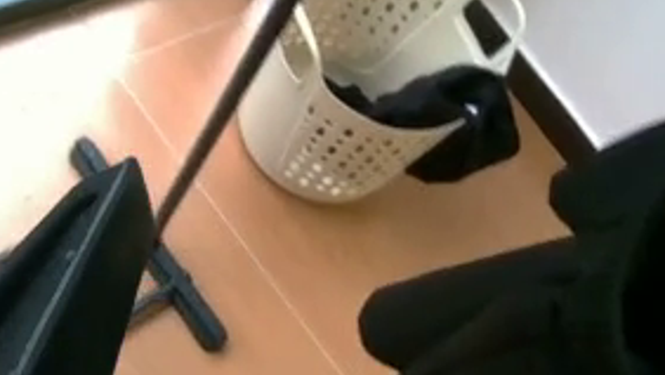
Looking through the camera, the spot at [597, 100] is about 1.6 metres away.
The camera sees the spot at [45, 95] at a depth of 1.3 metres.
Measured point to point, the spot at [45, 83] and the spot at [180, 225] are 0.3 metres apart.
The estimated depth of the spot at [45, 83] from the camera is 1.3 metres.
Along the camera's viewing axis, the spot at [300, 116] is 1.2 metres out.
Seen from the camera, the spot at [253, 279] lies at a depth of 1.3 metres.
